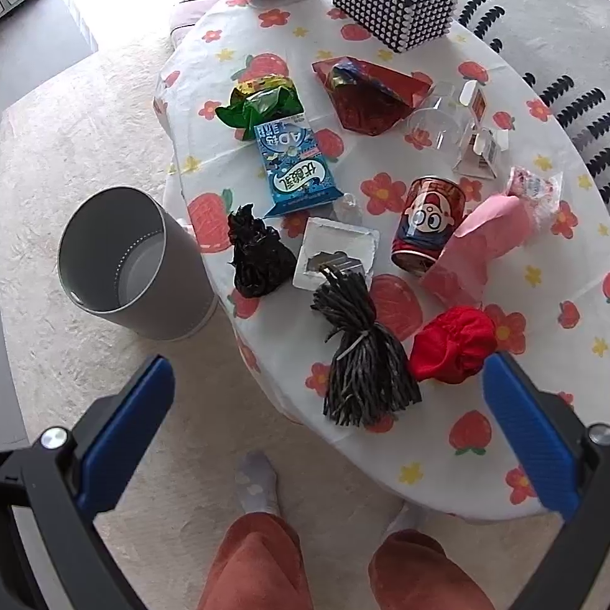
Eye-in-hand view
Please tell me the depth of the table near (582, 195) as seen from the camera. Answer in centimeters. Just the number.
44.6
